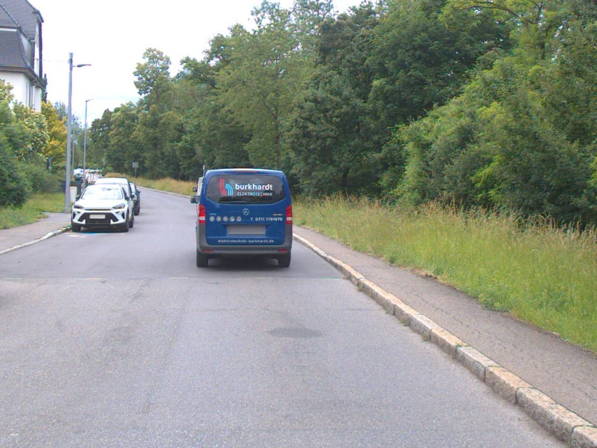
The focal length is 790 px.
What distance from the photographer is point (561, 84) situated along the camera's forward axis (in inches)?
765

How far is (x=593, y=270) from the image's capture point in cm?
1075

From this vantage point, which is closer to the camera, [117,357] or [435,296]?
[117,357]

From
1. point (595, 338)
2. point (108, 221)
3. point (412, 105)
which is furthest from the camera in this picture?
point (412, 105)

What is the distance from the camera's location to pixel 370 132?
39827 millimetres

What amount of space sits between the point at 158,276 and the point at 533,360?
8.04 m

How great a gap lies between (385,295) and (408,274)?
8.92ft

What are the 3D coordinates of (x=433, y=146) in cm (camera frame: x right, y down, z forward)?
(397, -217, 2314)

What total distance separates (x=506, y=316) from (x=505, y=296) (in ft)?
4.03

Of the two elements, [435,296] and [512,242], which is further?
[512,242]

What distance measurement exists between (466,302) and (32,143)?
158 ft

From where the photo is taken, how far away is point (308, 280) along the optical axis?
14.0 m

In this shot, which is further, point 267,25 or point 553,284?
point 267,25

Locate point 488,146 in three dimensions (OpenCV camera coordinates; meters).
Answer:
(4.46, -1.74, 18.58)

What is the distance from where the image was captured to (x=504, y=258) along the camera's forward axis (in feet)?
44.0

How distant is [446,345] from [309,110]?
3319 cm

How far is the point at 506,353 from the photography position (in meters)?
7.17

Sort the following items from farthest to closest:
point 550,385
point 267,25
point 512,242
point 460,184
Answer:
point 267,25 > point 460,184 > point 512,242 > point 550,385

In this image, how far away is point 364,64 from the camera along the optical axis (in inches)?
1643

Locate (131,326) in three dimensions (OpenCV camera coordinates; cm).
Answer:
(-185, 108, 884)

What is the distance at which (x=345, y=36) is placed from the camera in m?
42.6

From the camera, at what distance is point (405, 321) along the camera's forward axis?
9.66 meters

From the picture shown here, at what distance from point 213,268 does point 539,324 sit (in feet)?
23.8
